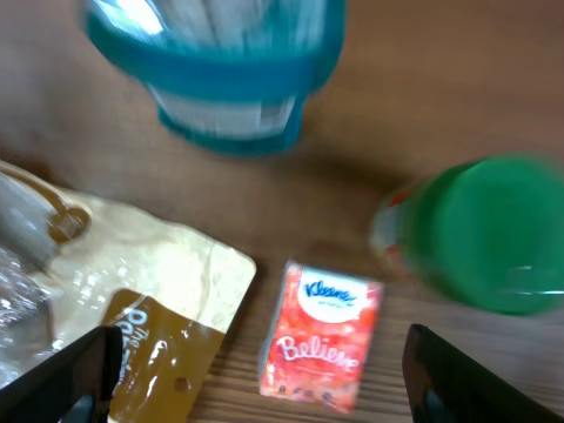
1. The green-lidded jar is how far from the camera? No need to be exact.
15 cm
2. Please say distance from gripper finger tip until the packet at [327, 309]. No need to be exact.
12 cm
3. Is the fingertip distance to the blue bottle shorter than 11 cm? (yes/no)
yes
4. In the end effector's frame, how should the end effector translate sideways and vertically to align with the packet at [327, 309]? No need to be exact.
4 cm to the right / 6 cm down
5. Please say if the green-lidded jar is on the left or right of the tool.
right
